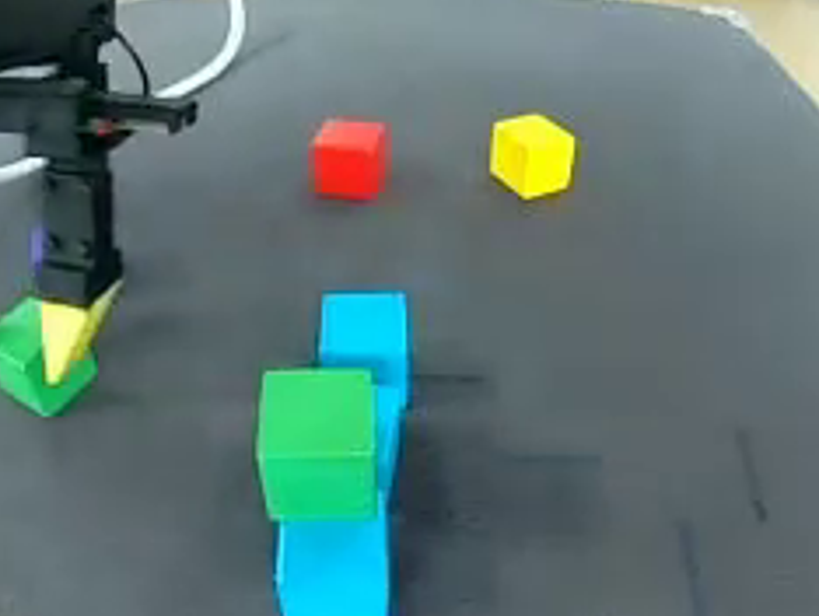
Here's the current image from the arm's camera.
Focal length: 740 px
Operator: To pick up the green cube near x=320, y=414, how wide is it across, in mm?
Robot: 30 millimetres
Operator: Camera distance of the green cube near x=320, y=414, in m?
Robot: 0.190 metres
